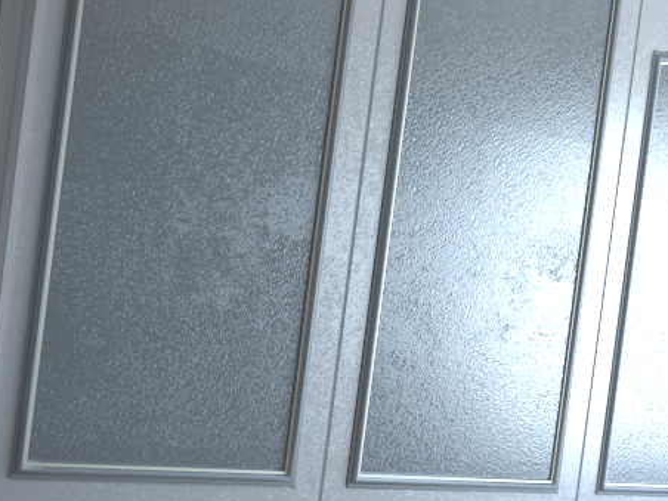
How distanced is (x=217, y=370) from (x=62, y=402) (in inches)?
17.2

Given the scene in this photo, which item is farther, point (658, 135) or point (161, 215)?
point (658, 135)

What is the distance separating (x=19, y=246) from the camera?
302 centimetres

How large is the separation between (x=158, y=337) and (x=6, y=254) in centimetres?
46

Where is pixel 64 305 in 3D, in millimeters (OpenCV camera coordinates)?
(-639, 130, 3086)

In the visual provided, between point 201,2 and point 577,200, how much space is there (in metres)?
1.44

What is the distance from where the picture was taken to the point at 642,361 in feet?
14.2

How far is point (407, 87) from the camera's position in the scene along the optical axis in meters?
3.67

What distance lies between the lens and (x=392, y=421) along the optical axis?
3.71 m

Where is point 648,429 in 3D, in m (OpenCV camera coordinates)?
(1.05, 0.60, 4.37)

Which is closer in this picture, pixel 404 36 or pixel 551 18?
pixel 404 36

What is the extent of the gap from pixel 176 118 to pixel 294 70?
0.38 m

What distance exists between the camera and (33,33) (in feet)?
9.87

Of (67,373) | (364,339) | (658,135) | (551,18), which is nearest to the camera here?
(67,373)

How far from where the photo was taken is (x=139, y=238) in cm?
320

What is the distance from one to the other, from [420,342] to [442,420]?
0.25 metres

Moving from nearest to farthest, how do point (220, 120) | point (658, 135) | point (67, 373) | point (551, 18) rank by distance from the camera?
point (67, 373) < point (220, 120) < point (551, 18) < point (658, 135)

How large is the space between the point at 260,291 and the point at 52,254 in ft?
1.97

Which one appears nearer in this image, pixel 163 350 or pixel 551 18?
pixel 163 350

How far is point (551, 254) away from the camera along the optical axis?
406 cm

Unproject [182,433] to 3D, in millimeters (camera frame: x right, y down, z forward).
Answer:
(-384, 465, 3293)

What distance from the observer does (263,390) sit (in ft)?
11.3

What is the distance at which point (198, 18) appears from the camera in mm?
3281
